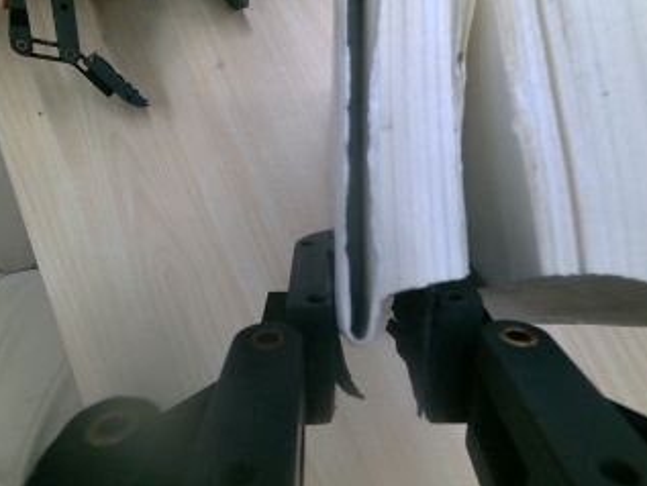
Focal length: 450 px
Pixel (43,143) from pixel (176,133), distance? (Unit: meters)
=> The distance is about 0.085 m.
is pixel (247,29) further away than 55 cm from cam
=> No.
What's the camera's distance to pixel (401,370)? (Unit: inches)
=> About 10.1 in.
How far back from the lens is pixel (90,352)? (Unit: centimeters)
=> Somewhere near 25.9 cm.
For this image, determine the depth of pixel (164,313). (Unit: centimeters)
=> Maybe 26.3 cm.
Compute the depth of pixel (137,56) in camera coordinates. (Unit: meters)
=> 0.291 m.
